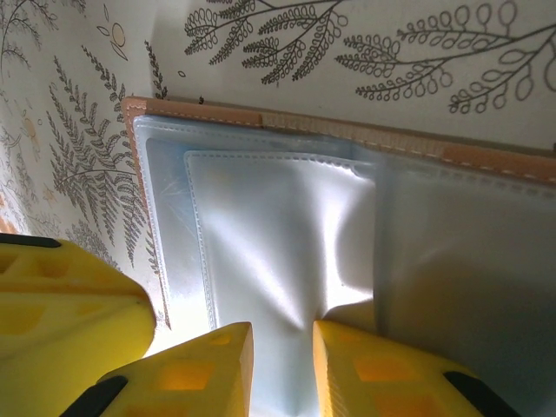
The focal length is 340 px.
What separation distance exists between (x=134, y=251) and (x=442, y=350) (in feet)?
0.470

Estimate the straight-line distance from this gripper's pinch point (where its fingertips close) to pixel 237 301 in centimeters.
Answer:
2.3

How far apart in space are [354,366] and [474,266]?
3.0 cm

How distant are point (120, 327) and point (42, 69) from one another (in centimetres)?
14.3

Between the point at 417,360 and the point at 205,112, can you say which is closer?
the point at 417,360

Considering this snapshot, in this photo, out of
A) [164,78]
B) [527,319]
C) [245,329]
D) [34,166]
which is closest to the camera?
[527,319]

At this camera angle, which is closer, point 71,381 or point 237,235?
point 71,381

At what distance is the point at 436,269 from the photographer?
6.8cm

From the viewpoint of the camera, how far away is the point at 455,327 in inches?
2.74

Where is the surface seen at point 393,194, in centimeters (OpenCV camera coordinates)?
(2.3, -0.3, 6.8)

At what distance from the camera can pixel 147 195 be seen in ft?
0.391

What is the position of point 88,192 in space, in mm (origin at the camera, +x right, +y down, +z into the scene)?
(-101, -8, 178)

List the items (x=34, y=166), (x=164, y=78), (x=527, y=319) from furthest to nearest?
(x=34, y=166) > (x=164, y=78) > (x=527, y=319)

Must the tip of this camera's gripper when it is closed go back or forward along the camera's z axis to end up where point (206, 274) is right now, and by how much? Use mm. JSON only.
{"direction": "forward", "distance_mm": 21}

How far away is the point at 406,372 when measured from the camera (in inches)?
2.60

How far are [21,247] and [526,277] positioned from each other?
0.416ft

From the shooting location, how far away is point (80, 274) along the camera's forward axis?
0.308ft

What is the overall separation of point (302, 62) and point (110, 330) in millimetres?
78

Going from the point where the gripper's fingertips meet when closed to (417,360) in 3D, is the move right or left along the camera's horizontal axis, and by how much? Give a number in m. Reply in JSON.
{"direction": "right", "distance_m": 0.026}

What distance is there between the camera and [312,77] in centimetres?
7.5

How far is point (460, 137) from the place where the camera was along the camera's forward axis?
0.061 metres

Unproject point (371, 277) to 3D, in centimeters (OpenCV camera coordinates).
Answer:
(2.1, 1.6, 7.8)

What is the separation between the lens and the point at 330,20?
0.224ft

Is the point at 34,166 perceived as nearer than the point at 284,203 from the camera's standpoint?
No

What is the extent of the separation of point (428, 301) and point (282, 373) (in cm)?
5.9

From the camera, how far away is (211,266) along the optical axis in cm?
11.1

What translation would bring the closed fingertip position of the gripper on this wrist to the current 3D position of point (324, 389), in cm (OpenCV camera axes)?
(0.9, 0.6, -1.5)
